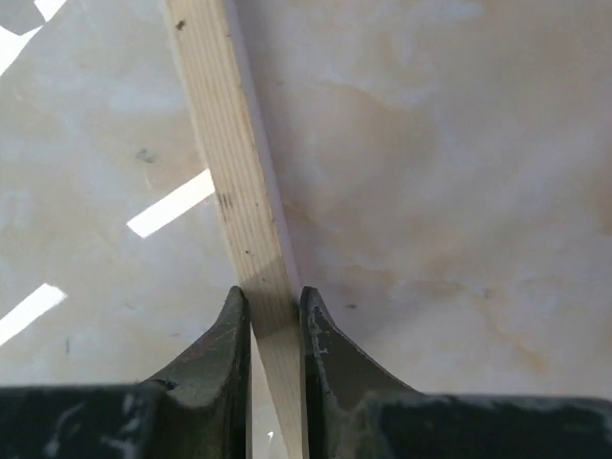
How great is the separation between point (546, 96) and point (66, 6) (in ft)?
0.490

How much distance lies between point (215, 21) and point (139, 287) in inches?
3.73

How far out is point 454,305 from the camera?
0.517 feet

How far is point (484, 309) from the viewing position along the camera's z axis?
0.157 metres

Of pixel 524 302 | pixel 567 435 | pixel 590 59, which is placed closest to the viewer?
pixel 567 435

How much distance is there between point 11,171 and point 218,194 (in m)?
0.077

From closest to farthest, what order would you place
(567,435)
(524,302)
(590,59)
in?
(567,435) → (590,59) → (524,302)

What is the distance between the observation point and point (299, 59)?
0.138m

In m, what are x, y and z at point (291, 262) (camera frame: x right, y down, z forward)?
(-0.005, 0.011, 0.149)

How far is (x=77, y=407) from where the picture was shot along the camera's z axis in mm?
32

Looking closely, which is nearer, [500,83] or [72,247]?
[500,83]

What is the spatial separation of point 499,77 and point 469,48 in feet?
0.041

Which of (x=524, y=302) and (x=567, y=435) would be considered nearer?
(x=567, y=435)

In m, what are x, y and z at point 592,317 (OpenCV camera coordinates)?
(0.099, 0.031, 0.156)

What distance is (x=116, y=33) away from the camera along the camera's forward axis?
13.8cm

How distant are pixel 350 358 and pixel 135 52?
4.47 inches

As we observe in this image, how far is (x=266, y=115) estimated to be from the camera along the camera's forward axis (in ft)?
0.468

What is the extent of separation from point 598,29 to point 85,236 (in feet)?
0.576

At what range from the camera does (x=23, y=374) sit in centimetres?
17.6

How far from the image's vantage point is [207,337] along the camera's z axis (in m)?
0.099

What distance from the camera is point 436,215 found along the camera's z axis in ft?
0.489

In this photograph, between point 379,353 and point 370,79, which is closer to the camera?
point 370,79

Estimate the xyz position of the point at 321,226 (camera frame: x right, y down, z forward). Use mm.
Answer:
(5, -1, 152)
